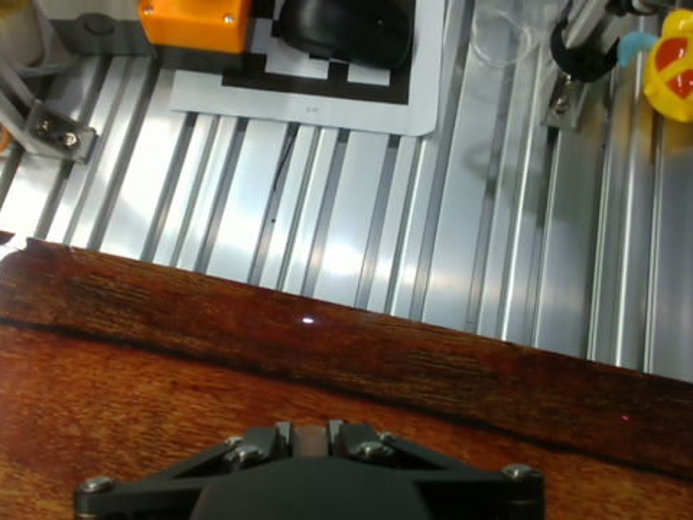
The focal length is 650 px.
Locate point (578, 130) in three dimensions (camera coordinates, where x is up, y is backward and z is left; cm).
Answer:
(10.2, -52.3, -18.2)

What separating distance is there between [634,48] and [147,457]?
1.527 feet

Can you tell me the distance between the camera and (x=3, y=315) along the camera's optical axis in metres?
0.45

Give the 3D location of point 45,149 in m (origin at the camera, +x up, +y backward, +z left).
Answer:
(0.082, -0.478, 0.224)

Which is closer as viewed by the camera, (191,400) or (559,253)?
(191,400)

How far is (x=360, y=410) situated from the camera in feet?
1.46

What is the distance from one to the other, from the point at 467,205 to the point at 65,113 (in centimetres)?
32.0

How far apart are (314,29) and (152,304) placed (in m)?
0.24

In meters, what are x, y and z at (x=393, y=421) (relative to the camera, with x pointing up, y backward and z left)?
(-0.109, -0.444, -0.032)

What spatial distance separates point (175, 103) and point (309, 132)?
10.9 centimetres

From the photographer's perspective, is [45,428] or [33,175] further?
[33,175]

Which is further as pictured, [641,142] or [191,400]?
[641,142]

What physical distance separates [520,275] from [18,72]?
0.40m

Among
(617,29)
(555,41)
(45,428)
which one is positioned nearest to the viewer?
(45,428)

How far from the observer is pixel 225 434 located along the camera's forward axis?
17.13 inches

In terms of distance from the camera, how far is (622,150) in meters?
0.52

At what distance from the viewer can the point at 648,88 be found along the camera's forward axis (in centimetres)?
50.2

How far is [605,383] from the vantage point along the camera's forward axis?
46.0cm

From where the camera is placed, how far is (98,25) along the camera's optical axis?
1.593 ft

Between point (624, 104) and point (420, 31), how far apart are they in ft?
0.57

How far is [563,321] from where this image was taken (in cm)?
47.4

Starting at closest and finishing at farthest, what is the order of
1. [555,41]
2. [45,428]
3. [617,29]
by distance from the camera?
[45,428] < [617,29] < [555,41]

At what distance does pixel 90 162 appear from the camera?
49.3 cm
